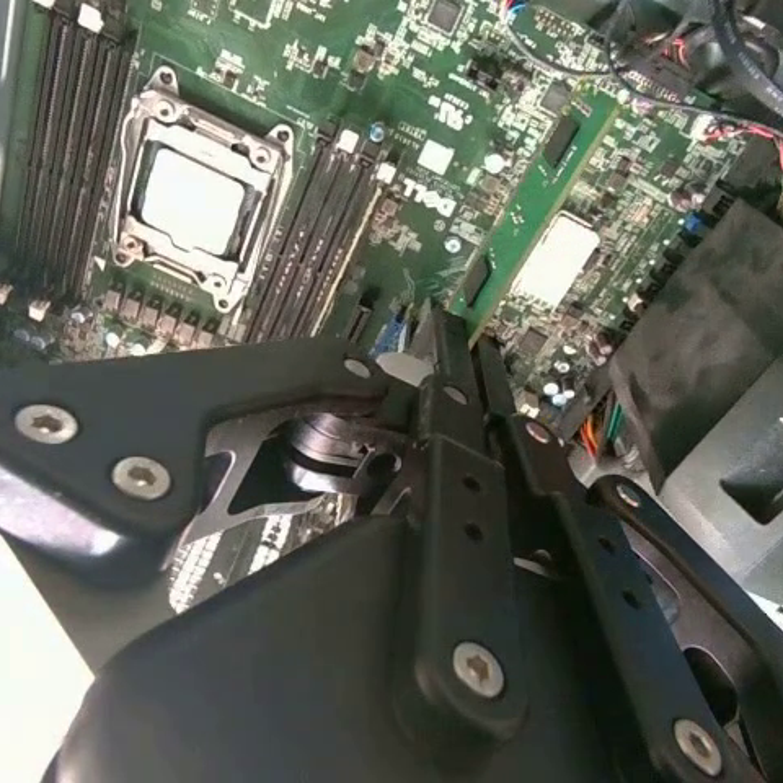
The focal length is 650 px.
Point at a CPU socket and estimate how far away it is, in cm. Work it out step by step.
Location: (203, 183)
Endpoints: (123, 157), (273, 226)
Apparent size = sqrt((273 - 123)**2 + (226 - 157)**2) = 165 px
Real size ~ 7.6 cm
Distance from the camera = focal length * real size / apparent size = 650 * 7.6 / 165 = 29.9 cm
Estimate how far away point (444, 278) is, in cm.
32.5
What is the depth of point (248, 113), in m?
0.29
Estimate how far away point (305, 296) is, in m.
0.33
